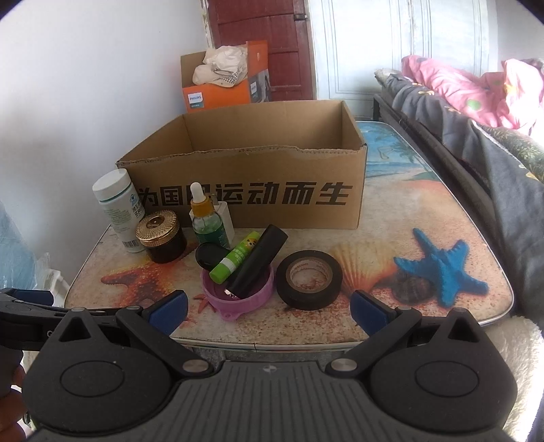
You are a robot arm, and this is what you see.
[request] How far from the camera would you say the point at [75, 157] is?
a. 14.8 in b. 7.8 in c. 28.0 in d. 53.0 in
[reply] c
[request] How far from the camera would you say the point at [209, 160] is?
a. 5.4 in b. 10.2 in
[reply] b
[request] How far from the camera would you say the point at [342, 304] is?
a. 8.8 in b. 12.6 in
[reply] a
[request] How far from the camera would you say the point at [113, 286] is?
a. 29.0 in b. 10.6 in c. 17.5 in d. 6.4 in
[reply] b
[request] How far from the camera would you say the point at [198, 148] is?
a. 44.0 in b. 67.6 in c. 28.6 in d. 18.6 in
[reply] d
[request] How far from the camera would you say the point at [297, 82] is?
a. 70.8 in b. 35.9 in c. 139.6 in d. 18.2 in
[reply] a
